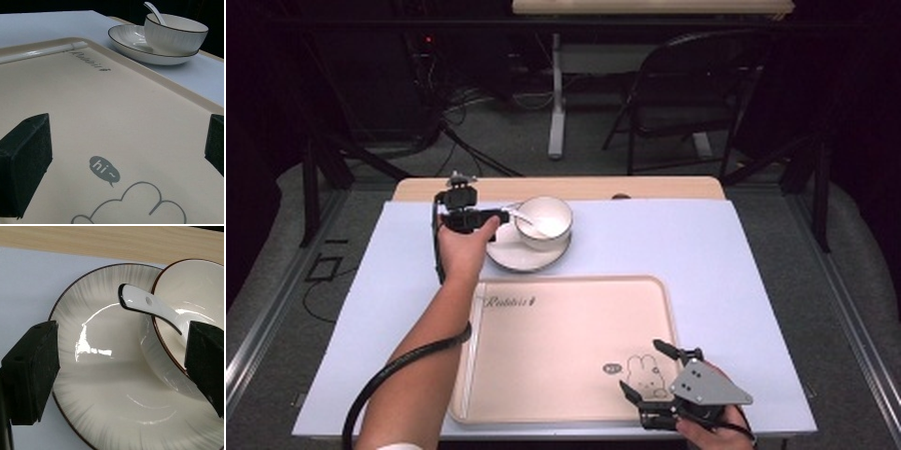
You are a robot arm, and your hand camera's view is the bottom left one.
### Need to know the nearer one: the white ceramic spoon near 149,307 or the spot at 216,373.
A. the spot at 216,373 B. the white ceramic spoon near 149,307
A. the spot at 216,373

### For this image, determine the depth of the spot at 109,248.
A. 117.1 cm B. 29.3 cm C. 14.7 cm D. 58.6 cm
B. 29.3 cm

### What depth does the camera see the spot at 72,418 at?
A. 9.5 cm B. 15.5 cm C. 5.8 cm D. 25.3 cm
B. 15.5 cm

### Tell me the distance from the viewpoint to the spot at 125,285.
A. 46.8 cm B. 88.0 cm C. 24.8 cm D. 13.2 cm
D. 13.2 cm

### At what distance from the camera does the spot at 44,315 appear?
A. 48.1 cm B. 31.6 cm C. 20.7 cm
C. 20.7 cm

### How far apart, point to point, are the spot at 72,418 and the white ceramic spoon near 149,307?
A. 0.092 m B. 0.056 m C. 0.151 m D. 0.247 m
A. 0.092 m

